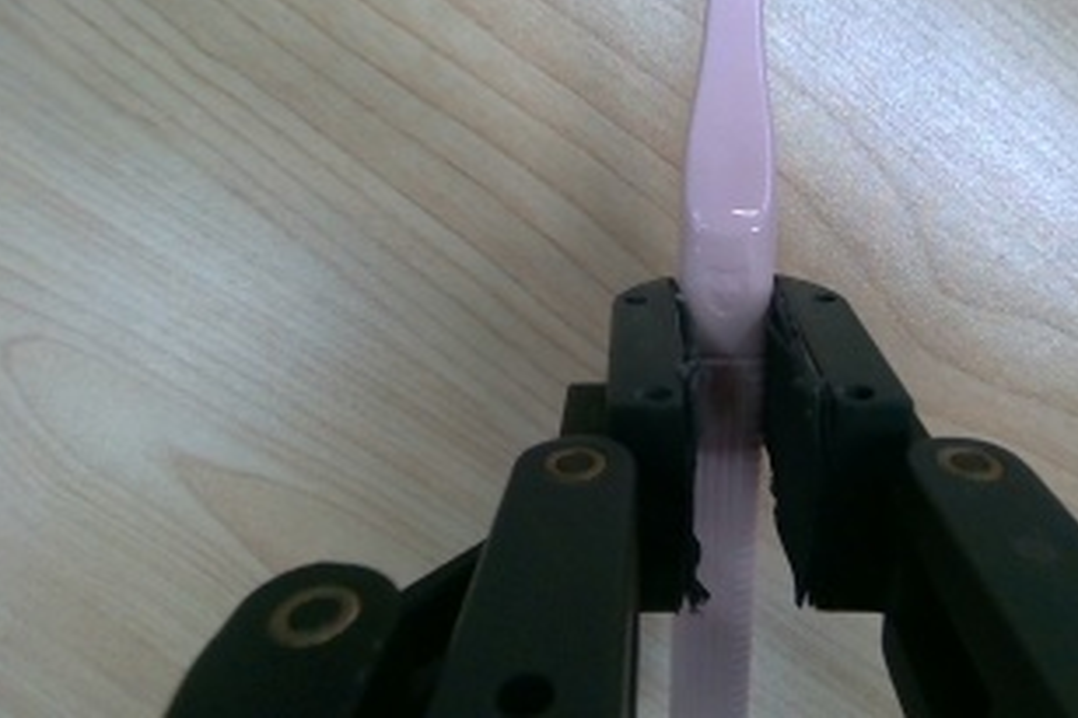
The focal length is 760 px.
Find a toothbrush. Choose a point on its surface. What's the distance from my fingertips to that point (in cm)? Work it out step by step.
Where the fingertips would meet: pixel (716, 341), depth ≈ 11.2 cm
Toothbrush: pixel (726, 267), depth ≈ 9.7 cm
Forward = object depth - fingertip depth = 9.7 - 11.2 = -1.5 cm
Right of the fingertips ≈ 0.0 cm
Down from the fingertips ≈ -1.0 cm
Total distance = √(forward² + right² + down²) = √((-1.5)² + 0.0² + (-1.0)²) = 1.8 cm
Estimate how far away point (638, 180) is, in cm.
14.4
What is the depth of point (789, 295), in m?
0.102
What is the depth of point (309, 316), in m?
0.152
